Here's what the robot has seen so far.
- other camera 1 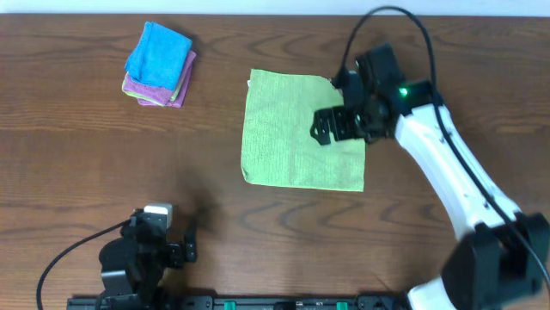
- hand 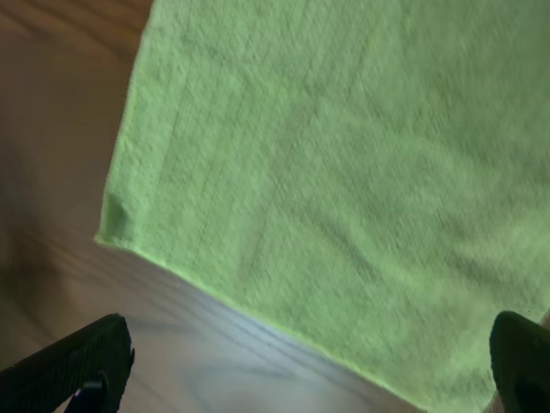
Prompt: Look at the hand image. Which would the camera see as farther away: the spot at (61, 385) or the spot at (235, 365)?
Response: The spot at (235, 365) is the farther one.

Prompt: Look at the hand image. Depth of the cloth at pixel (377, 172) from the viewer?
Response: About 224 mm from the camera.

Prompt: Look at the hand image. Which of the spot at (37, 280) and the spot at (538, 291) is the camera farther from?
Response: The spot at (37, 280) is the more distant one.

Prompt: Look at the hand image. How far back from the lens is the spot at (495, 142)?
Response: Roughly 196 mm.

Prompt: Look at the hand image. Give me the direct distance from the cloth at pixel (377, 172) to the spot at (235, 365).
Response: Straight line: 178 mm.

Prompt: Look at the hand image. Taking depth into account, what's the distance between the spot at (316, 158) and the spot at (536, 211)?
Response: Approximately 130 mm.

